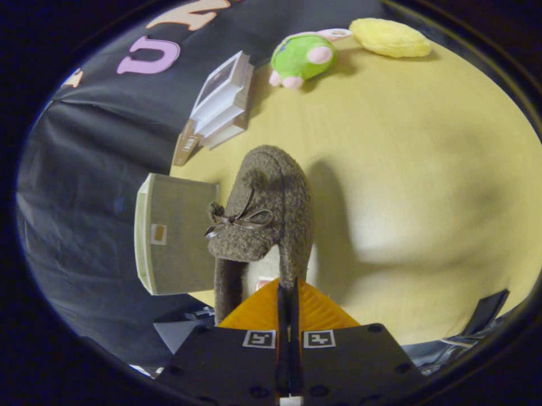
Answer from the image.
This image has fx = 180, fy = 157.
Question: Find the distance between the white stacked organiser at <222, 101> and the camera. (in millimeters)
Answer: 377 mm

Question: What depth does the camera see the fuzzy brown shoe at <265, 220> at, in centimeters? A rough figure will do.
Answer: 13 cm

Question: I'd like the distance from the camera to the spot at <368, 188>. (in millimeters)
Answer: 208 mm

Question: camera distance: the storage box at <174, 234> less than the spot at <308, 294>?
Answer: no

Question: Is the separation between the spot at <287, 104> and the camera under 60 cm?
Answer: yes

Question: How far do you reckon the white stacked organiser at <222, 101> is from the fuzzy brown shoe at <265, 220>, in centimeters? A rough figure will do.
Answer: 40 cm

